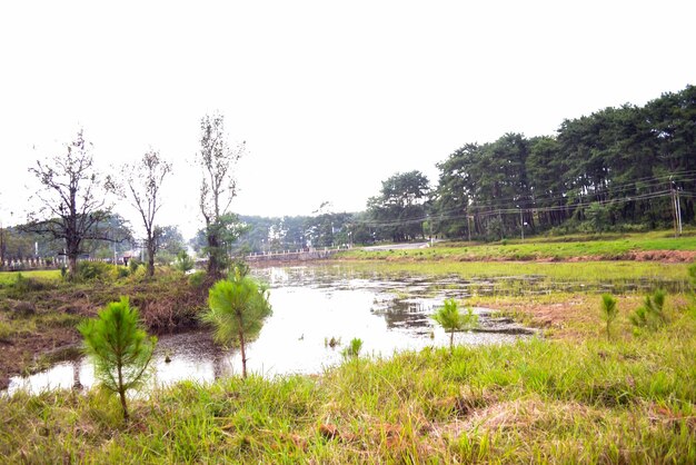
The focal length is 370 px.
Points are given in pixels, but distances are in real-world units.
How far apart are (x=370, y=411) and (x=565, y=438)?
1.28m

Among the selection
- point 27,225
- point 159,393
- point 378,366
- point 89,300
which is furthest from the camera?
point 27,225

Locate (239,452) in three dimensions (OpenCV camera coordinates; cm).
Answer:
(-69, 140, 239)

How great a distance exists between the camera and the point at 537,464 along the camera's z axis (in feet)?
6.27

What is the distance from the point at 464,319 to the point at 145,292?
11.2 metres

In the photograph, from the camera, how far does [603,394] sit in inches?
119

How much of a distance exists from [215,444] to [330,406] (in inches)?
35.4

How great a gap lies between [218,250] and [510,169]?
4794 cm

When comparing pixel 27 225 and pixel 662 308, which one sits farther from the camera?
pixel 27 225

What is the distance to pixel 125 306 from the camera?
10.3 feet

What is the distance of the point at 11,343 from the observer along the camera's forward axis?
27.5 ft

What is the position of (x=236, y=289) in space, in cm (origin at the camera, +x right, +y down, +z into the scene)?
(-137, 70, 459)

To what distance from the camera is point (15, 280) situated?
14.5m

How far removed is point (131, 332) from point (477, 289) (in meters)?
15.0

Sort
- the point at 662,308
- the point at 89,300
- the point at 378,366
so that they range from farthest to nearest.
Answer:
the point at 89,300, the point at 662,308, the point at 378,366

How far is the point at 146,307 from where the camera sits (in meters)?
11.3

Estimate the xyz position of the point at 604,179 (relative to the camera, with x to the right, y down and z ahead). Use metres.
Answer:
(32.34, -6.66, 47.22)

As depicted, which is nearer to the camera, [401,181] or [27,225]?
[27,225]

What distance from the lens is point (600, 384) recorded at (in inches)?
121

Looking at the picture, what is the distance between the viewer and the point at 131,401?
3.63 meters

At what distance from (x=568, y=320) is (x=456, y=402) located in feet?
23.7

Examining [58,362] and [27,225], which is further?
[27,225]

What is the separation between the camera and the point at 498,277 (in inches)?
808
